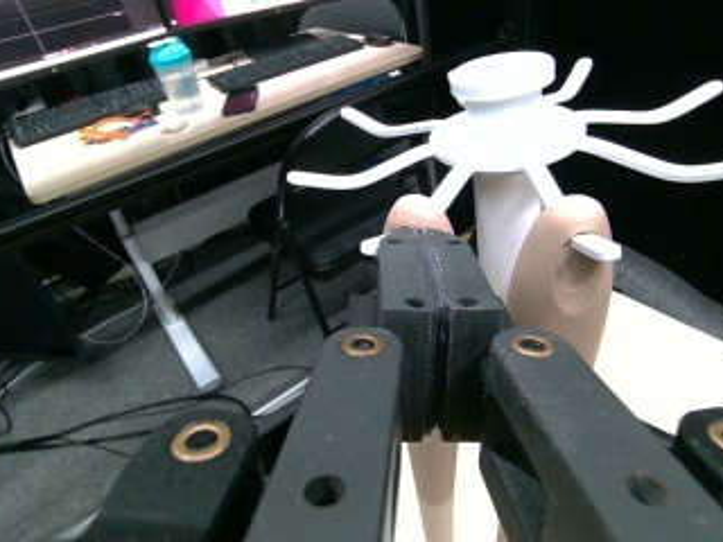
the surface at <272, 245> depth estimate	132.7 centimeters
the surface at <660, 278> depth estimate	146.2 centimeters
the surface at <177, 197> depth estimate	169.0 centimeters
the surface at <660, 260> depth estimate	142.2 centimeters
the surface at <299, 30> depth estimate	174.5 centimeters
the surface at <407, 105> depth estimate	124.4 centimeters
